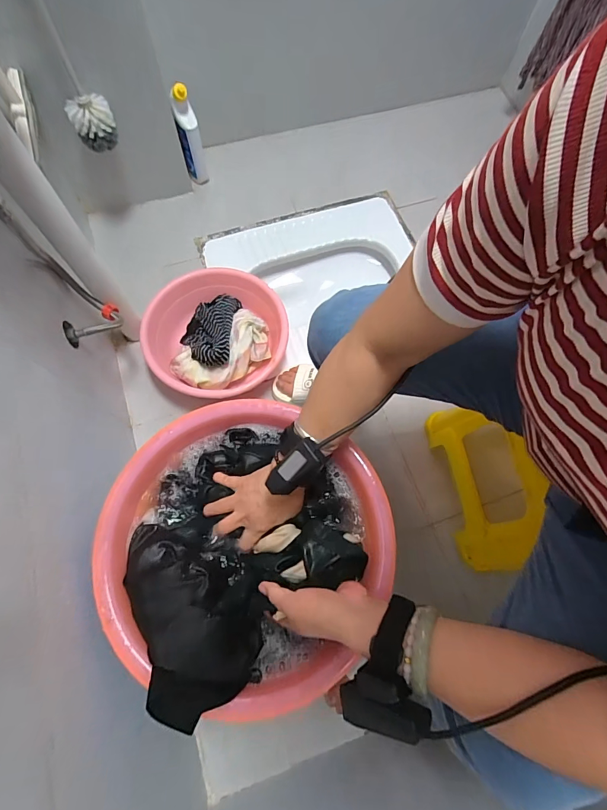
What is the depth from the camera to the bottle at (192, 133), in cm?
97.3
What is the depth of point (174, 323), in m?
0.788
